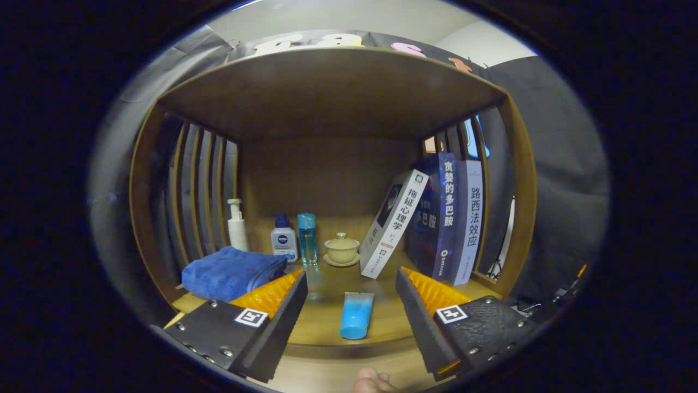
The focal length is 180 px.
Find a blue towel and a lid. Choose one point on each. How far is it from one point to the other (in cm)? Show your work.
Blue towel: pixel (231, 272), depth ≈ 21.3 cm
Lid: pixel (340, 243), depth ≈ 40.1 cm
Offset in the image plane ≈ 16.3 cm
Depth offset = 40.1 - 21.3 = 18.8 cm
Total distance = √(offset in the image plane² + depth offset²) = √(16.3² + 18.8²) = 24.9 cm
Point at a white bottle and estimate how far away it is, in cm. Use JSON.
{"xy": [284, 244], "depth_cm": 41.3}
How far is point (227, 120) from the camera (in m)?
0.265
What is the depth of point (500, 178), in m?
0.592
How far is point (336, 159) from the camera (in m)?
0.488
